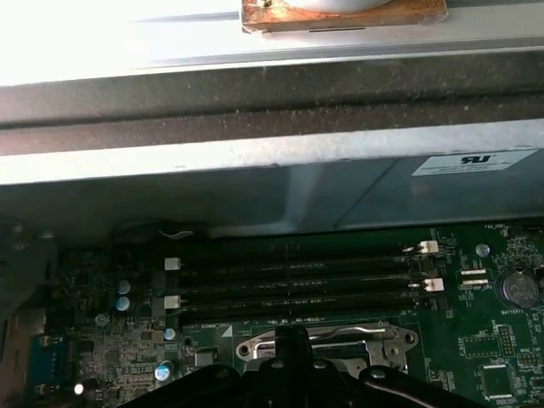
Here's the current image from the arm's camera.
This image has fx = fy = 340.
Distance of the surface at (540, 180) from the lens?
Approximately 0.126 m.
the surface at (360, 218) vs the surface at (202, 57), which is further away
The surface at (202, 57).
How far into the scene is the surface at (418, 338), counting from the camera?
Approximately 0.190 m.
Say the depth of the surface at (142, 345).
Approximately 0.190 m.
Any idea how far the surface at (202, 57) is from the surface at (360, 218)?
Approximately 0.177 m.
